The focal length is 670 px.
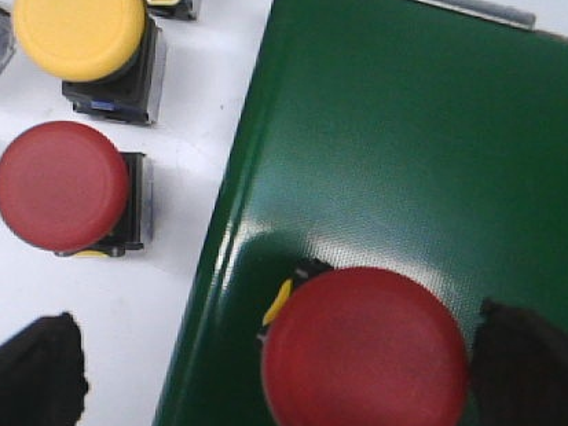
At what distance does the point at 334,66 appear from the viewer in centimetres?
20.4

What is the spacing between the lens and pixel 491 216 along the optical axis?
203 millimetres

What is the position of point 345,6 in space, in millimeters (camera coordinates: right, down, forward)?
(19, -63, 205)

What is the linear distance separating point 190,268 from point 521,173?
0.425 ft

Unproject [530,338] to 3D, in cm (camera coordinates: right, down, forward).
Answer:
(3.7, 1.9, 10.3)

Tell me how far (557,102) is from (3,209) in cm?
16.7

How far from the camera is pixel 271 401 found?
0.121 meters

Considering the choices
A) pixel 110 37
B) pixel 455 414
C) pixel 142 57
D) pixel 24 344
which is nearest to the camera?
pixel 24 344

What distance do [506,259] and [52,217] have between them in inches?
5.25

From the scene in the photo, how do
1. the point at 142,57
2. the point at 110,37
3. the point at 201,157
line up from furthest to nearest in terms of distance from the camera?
1. the point at 201,157
2. the point at 142,57
3. the point at 110,37

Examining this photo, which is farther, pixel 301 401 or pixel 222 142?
pixel 222 142

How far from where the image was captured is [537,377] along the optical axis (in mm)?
100

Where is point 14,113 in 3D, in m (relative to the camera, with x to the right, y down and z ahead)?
(-0.108, -0.040, 0.269)

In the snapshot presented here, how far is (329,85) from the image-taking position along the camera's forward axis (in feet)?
0.668

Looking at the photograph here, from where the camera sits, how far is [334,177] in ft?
0.664

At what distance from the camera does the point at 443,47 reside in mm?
205

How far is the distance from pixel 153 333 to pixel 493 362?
0.173 meters

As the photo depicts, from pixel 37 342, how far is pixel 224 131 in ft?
0.580

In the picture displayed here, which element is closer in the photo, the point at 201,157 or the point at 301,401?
the point at 301,401

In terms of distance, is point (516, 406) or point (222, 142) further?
point (222, 142)

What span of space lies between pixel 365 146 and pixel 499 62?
48mm

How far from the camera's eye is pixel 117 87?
0.231m

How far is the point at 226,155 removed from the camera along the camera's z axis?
0.270 m
